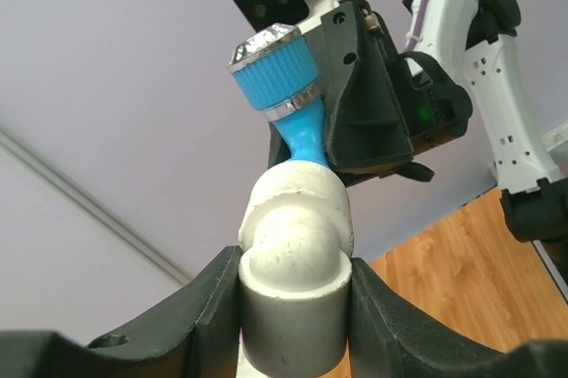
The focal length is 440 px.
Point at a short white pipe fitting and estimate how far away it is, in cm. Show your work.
Pixel: (297, 224)
Opposite edges: (239, 270), (350, 270)
Size in the image = 350 - 239 = 111 px
Real size ≈ 3.1 cm
Depth = focal length · real size / size in the image = 440 · 3.1 / 111 = 12.3 cm
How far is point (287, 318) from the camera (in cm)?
11.7
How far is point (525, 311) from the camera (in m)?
0.600
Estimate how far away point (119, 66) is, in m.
0.824
